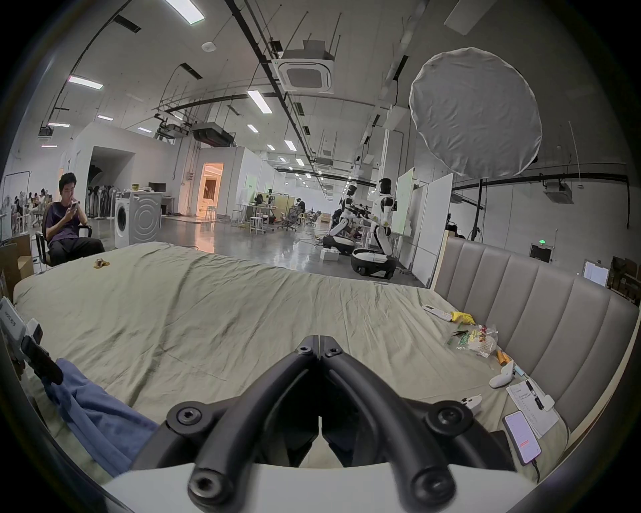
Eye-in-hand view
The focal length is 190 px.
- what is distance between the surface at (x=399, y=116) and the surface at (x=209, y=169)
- about 22.8 feet
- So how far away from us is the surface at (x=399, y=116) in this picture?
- about 10.9 feet
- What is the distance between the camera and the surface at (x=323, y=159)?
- about 23.6 feet
